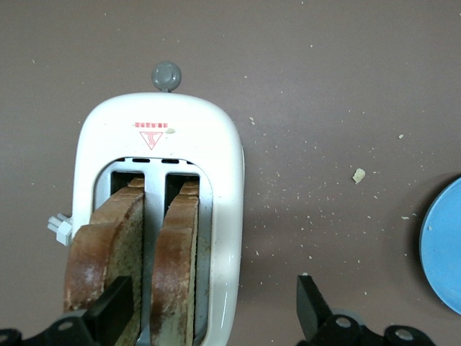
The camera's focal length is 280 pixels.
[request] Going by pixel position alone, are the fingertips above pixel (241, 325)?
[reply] yes
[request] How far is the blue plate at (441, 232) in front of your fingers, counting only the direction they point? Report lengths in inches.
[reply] 7.6
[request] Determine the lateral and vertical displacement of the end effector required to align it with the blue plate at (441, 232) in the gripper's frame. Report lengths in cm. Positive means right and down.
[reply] 28.0, 2.8
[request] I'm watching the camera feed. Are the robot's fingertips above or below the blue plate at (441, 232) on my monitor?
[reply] below
